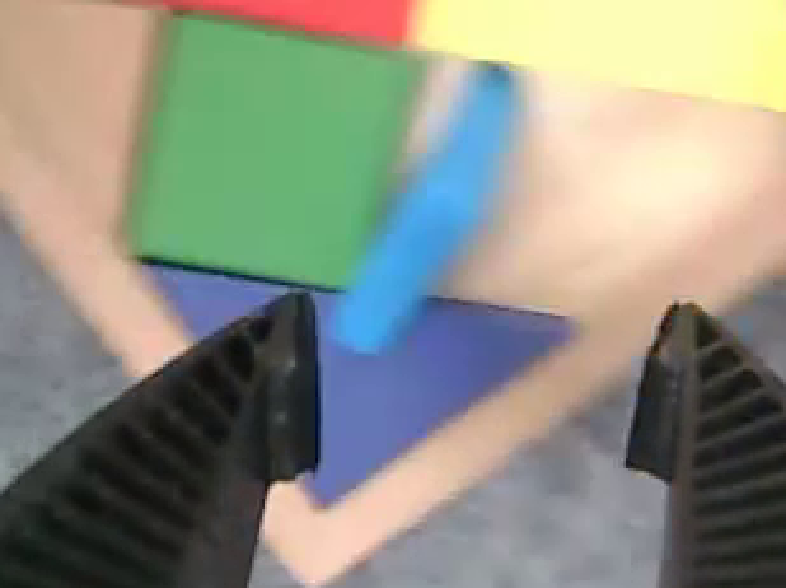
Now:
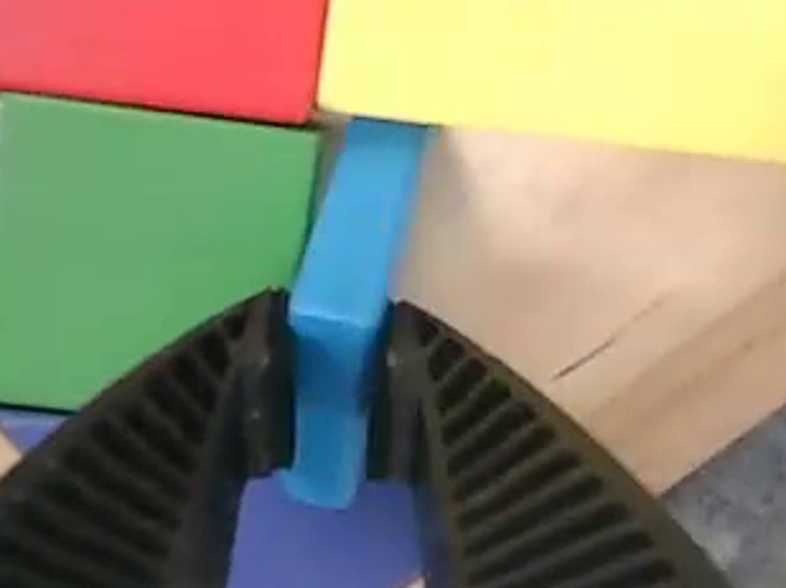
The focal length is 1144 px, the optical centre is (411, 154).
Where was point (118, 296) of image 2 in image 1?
[252, 180]
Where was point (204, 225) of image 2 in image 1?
[322, 127]
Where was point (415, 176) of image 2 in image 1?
[476, 102]
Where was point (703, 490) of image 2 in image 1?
hidden
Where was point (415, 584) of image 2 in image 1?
[463, 425]
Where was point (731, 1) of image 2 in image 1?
out of view
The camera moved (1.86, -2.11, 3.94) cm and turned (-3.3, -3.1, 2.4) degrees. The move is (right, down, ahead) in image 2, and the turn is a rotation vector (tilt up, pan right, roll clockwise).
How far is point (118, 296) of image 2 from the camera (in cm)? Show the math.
Match in image 1: (252, 180)
Lens distortion: small
Without the rotation = (252, 180) rotated by (3.3, 3.1, -2.4) degrees = (314, 119)
Disparity in x = 314 - 118 = 196 px
Pixels from centre = 314 - 411 = -97 px
Depth = (focal length · move right - pixels from centre · move ahead) / disparity = (1144 · 1.86 - (-97) · 3.94) / 196 = (2127.84 - (-382.18)) / 196 = 2510.02 / 196 = 12.8 cm
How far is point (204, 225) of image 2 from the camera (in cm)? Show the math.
Match in image 1: (322, 127)
Lens distortion: small
Without the rotation = (322, 127) rotated by (3.3, 3.1, -2.4) degrees = (381, 64)
Disparity in x = 381 - 204 = 177 px
Pixels from centre = 381 - 411 = -30 px
Depth = (focal length · move right - pixels from centre · move ahead) / disparity = (1144 · 1.86 - (-30) · 3.94) / 177 = (2127.84 - (-118.2)) / 177 = 2246.04 / 177 = 12.7 cm
